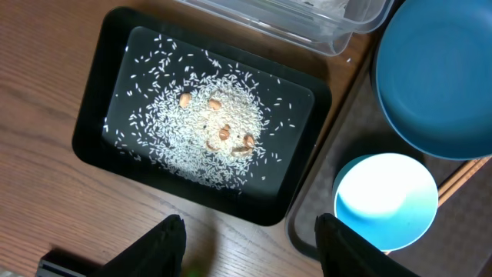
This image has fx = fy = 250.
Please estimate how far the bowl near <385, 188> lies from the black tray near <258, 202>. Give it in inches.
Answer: 6.6 inches
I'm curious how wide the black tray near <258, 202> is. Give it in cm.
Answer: 19.1 centimeters
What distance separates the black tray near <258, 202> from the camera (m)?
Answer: 0.337 meters
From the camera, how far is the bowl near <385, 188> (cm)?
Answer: 32.5 centimeters
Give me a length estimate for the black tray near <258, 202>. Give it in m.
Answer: 0.271 meters
